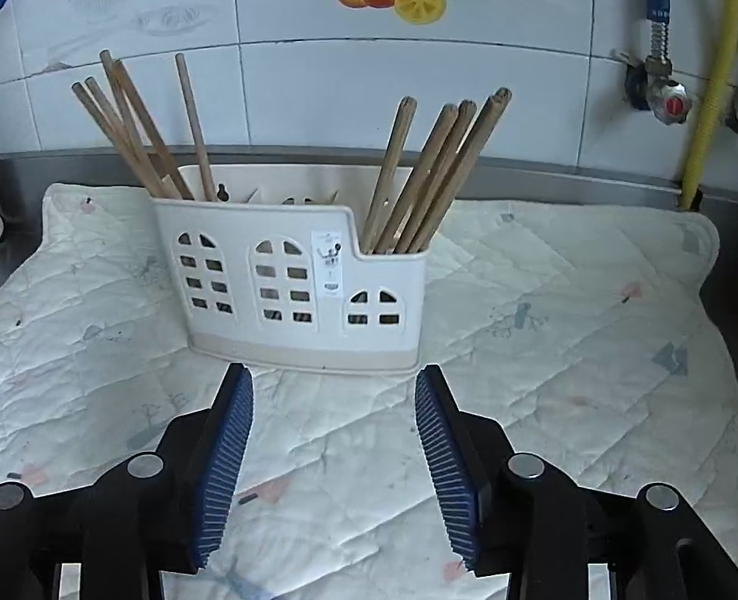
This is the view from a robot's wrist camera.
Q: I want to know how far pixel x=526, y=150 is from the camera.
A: approximately 42.2cm
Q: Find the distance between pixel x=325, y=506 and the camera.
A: approximately 27.4cm
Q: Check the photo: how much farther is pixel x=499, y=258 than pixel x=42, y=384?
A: approximately 10.8cm
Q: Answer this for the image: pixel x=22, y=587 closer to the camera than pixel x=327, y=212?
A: yes
